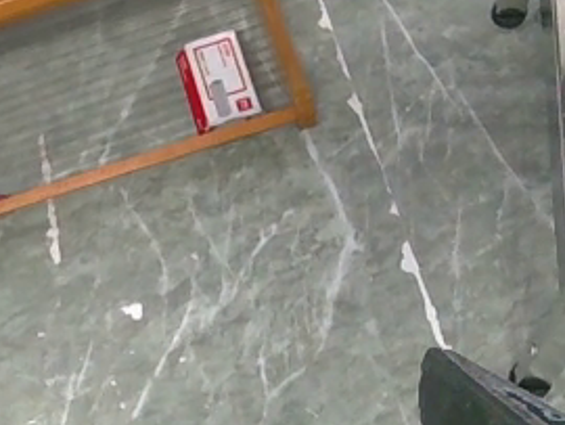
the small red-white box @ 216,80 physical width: 46 mm.
